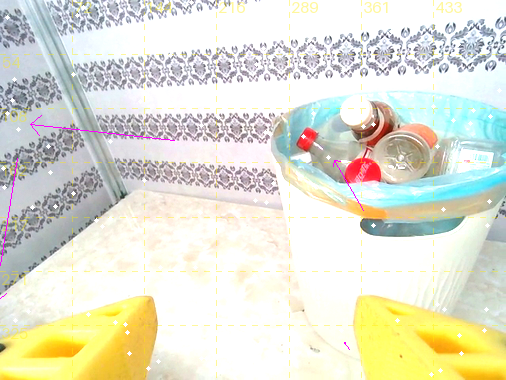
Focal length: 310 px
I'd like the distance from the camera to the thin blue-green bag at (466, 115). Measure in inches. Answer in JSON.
{"answer_in": 15.0}
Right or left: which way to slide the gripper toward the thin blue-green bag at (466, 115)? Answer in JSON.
{"answer": "right"}
